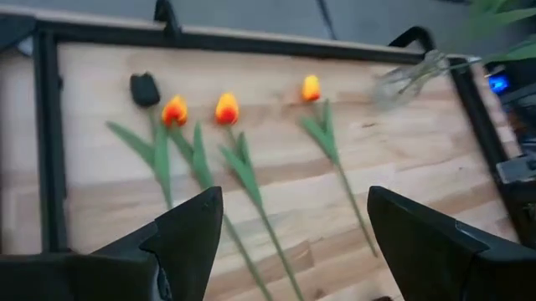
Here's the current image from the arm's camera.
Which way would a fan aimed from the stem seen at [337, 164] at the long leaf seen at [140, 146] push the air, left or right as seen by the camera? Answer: Left.
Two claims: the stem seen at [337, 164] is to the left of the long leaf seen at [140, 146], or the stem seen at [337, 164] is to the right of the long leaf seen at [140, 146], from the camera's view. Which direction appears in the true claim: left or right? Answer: Right.
